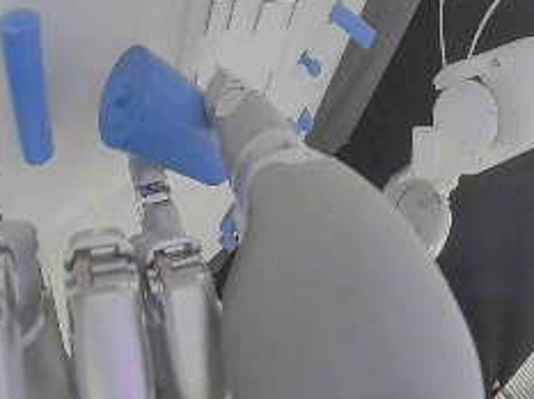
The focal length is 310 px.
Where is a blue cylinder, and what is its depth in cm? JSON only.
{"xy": [19, 33], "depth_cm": 7.8}
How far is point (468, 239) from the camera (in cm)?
84.1
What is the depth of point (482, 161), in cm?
30.1
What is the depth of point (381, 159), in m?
0.875
